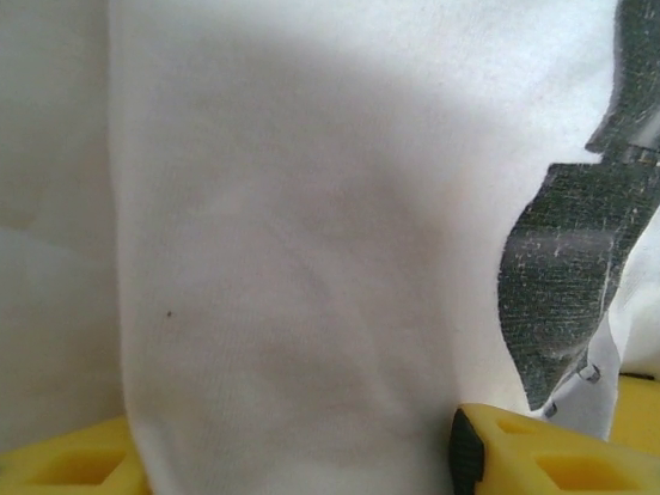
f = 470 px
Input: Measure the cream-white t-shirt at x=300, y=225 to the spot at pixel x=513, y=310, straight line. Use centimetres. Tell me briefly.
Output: It comes to 6.1 cm.
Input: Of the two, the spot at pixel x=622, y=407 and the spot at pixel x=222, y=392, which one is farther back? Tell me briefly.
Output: The spot at pixel x=622, y=407 is more distant.
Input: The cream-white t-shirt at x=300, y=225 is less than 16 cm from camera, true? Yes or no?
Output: Yes.
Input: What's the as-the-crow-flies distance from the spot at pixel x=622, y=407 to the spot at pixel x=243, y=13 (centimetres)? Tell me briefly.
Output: Looks like 14.2 cm.
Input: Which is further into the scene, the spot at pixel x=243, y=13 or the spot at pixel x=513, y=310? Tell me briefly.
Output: The spot at pixel x=513, y=310, by depth.
